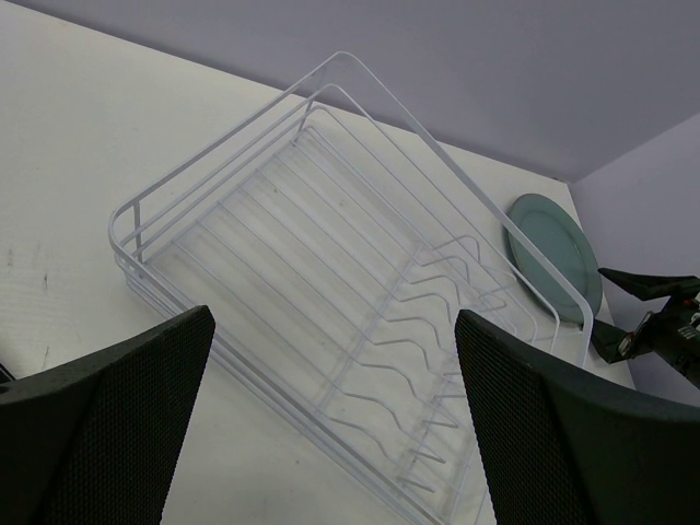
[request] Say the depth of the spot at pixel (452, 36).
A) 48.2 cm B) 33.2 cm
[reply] A
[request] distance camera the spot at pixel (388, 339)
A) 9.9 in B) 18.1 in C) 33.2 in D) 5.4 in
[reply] B
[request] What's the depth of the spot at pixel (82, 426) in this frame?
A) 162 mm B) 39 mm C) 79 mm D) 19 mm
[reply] C
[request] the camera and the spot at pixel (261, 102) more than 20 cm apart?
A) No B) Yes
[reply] B
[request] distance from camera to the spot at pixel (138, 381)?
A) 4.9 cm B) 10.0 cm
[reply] B
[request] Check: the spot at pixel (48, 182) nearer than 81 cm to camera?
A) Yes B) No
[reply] A
